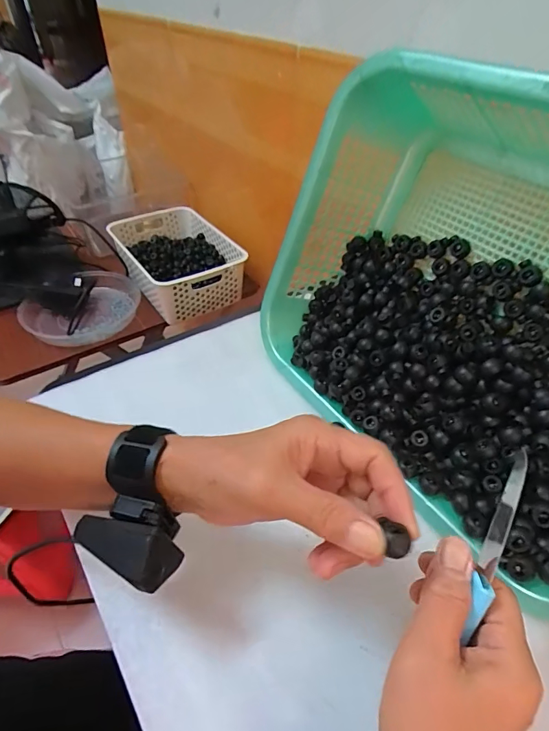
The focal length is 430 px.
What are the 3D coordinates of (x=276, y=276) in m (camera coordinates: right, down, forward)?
(0.002, -0.098, 0.476)

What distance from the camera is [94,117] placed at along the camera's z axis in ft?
5.168

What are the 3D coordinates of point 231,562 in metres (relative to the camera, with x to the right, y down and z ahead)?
(-0.032, 0.147, 0.322)

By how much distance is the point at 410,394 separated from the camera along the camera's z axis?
15.30 inches

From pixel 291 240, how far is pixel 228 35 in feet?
1.928

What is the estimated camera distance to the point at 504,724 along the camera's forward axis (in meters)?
0.186

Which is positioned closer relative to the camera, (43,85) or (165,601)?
(165,601)

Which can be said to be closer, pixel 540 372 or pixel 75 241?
pixel 540 372

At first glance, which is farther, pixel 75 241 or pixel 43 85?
pixel 43 85

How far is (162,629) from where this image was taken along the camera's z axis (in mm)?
293

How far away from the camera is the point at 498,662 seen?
0.665 ft

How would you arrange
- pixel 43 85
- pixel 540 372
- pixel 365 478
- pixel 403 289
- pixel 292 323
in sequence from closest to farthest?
1. pixel 365 478
2. pixel 540 372
3. pixel 403 289
4. pixel 292 323
5. pixel 43 85

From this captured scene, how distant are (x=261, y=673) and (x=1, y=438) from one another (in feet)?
0.763

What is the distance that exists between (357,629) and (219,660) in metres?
0.093

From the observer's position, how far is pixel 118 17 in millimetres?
1282

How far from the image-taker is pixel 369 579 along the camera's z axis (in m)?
0.304

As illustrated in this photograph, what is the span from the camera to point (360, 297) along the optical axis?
0.453 m

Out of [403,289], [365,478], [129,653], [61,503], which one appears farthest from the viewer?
[403,289]

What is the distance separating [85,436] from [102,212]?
1182 millimetres

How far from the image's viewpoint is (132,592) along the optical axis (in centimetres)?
30.8

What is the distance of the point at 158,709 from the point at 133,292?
856 millimetres

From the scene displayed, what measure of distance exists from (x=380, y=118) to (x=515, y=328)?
226mm

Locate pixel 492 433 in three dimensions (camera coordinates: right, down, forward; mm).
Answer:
(178, 55, 354)
